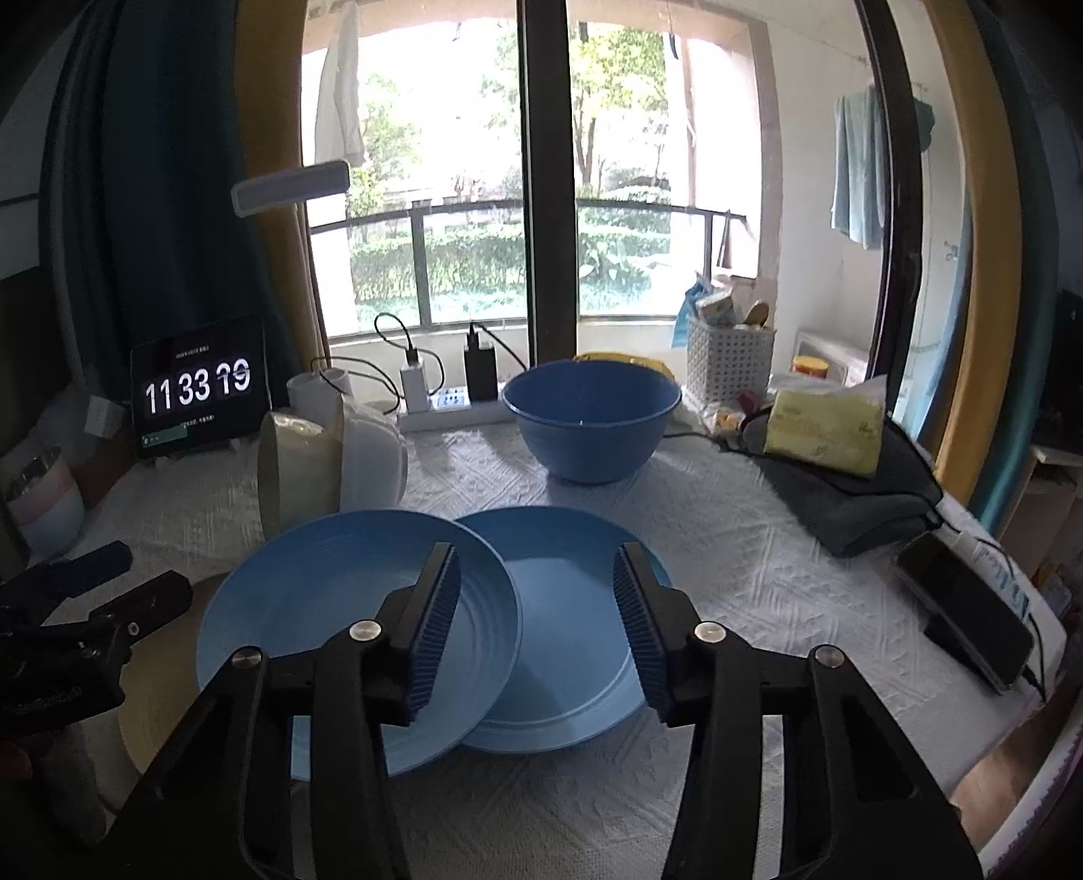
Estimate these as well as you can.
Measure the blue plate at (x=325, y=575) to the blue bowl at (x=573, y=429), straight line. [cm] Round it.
21 centimeters
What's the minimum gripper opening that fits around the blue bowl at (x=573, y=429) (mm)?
124 millimeters
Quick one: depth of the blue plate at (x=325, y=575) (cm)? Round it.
24 centimeters
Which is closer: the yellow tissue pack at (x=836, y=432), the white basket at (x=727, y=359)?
the yellow tissue pack
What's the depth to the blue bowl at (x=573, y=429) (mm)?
317 millimeters
